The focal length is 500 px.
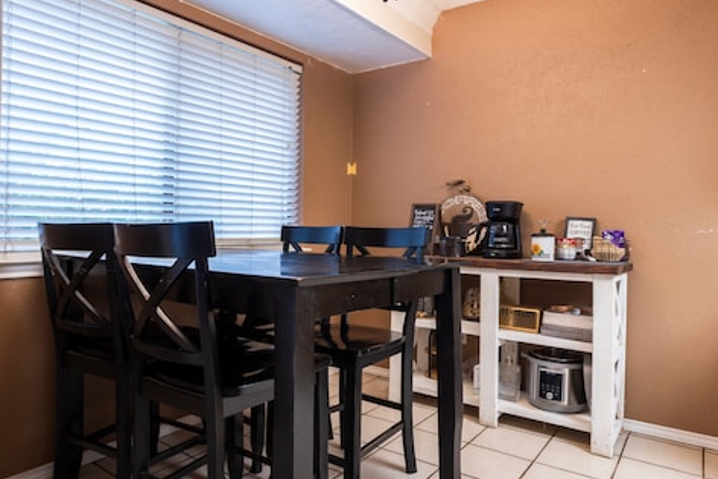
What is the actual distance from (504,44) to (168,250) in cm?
240

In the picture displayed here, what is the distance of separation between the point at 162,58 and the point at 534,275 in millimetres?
2111

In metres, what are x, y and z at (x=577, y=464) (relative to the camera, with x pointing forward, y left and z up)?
(2.15, -0.94, -0.97)

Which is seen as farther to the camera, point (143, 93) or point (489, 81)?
point (489, 81)

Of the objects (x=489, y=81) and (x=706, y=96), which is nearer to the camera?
(x=706, y=96)

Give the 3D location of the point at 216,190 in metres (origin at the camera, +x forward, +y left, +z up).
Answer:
(2.71, 0.78, 0.27)

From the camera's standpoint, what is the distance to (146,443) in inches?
56.6

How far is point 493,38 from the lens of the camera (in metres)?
2.92

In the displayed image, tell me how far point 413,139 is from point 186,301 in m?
2.22

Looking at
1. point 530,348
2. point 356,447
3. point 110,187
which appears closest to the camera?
point 356,447

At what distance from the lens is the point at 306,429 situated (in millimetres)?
1200

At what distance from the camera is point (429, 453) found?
2.22 m

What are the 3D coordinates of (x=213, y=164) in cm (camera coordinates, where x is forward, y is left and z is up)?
(269, 79, 41)

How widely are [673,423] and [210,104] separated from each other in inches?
112

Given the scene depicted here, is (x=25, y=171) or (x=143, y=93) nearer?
(x=25, y=171)

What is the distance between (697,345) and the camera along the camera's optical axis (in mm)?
2363

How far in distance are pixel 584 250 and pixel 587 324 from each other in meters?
0.40

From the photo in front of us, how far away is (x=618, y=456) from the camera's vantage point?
224 cm

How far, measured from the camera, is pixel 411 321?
198 cm

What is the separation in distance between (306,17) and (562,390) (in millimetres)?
2298

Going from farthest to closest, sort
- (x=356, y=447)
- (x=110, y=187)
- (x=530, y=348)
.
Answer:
1. (x=530, y=348)
2. (x=110, y=187)
3. (x=356, y=447)

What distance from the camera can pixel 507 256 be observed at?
268 centimetres

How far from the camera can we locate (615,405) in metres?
2.31
